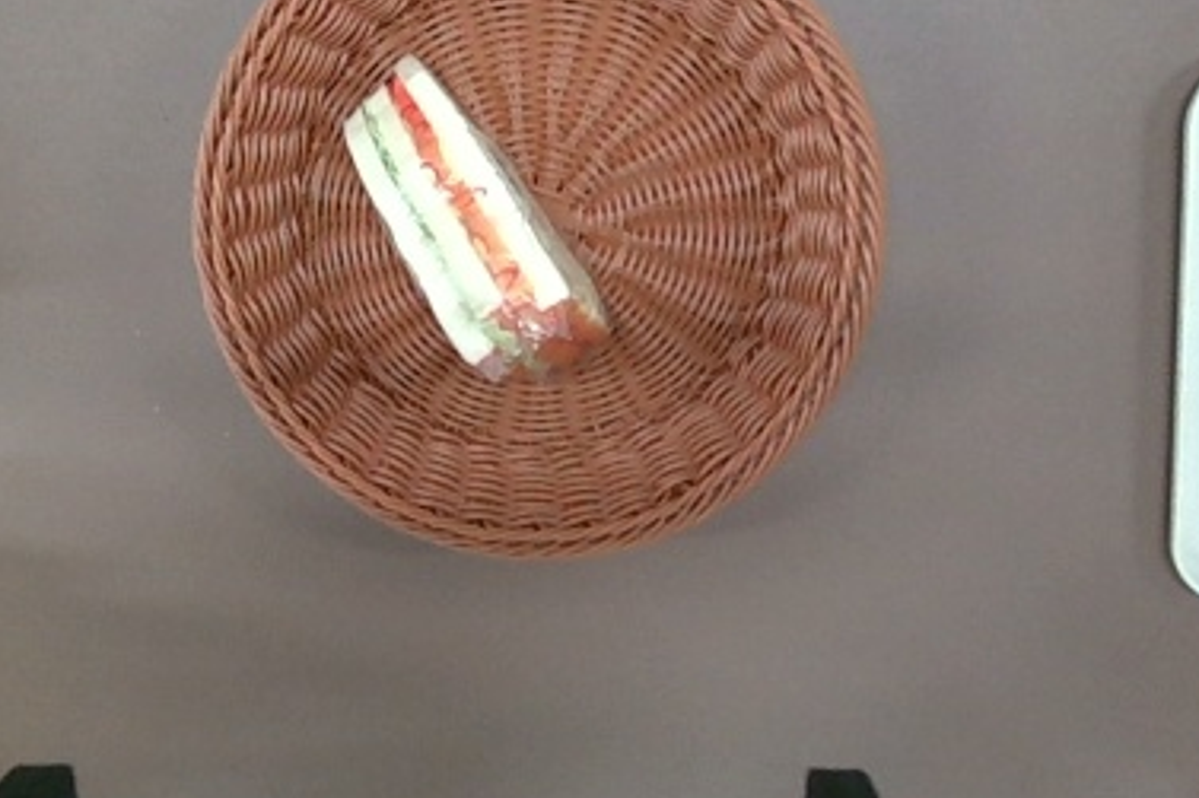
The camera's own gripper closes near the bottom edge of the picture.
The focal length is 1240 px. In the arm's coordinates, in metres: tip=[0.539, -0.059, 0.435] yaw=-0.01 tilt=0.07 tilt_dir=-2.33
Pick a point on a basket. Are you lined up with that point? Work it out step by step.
Basket: pixel (672, 96)
Going straight down, the gripper lands at: (545, 352)
Offset right in the image ≈ 0.053 m
Offset up in the image ≈ 0.095 m
Image right, in the arm's axes = (cos(yaw), sin(yaw)) = (cos(-0.01), sin(-0.01)) = (1.000, -0.010)
Image up, in the arm's axes = (-sin(yaw), cos(yaw)) = (0.010, 1.000)
Move = offset right × image right + offset up × image up = 0.053 × (1.000, -0.010) + 0.095 × (0.010, 1.000) = (0.054, 0.094) m
New position = tip + move = (0.539, -0.059) + (0.054, 0.094) = (0.593, 0.035) m
Length of the move = √(0.054² + 0.094²) = 0.108 m
Lined up (within 0.02 m)? 0.108 ≥ 0.02, so no
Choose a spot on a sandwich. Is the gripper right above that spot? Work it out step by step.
Sandwich: pixel (510, 294)
Going straight down, the gripper lands at: (545, 352)
Offset right in the image ≈ -0.012 m
Offset up in the image ≈ 0.022 m
Image right, in the arm's axes = (cos(yaw), sin(yaw)) = (cos(-0.01), sin(-0.01)) = (1.000, -0.010)
Image up, in the arm's axes = (-sin(yaw), cos(yaw)) = (0.010, 1.000)
Move = offset right × image right + offset up × image up = -0.012 × (1.000, -0.010) + 0.022 × (0.010, 1.000) = (-0.012, 0.022) m
New position = tip + move = (0.539, -0.059) + (-0.012, 0.022) = (0.527, -0.037) m
Length of the move = √((-0.012)² + 0.022²) = 0.025 m
Lined up (within 0.02 m)? 0.025 ≥ 0.02, so no
